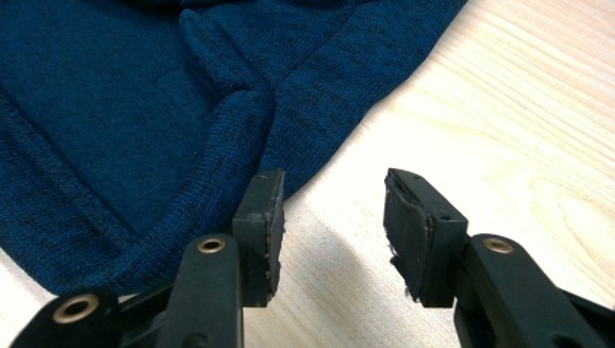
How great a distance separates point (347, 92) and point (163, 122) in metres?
0.088

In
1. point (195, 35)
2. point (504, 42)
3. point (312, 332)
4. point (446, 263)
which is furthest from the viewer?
point (504, 42)

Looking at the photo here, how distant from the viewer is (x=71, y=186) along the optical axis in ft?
0.412

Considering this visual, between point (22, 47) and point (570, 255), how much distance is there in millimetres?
278

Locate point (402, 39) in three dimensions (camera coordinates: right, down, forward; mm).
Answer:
(54, -76, 177)

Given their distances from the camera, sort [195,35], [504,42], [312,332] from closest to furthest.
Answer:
[312,332], [195,35], [504,42]

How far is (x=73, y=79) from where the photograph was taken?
0.153 metres

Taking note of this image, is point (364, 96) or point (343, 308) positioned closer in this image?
point (343, 308)

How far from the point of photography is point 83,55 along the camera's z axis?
16.0cm

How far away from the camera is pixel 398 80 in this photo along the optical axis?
16.8 cm

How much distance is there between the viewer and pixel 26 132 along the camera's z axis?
0.134 meters

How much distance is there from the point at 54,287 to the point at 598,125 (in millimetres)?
259

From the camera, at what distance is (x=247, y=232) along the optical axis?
2.77 inches

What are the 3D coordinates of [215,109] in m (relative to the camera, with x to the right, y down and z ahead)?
(-0.039, -0.028, 0.135)

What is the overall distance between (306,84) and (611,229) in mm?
153

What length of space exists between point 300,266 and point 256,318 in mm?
24

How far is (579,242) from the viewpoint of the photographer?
0.137m

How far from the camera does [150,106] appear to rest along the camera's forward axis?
0.485 ft

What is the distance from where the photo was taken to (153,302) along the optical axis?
63 millimetres

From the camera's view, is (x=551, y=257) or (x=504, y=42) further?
(x=504, y=42)

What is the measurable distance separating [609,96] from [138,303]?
25.3cm

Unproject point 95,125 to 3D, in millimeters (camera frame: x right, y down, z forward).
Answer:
(-95, -22, 141)

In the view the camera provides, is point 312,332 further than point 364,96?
No
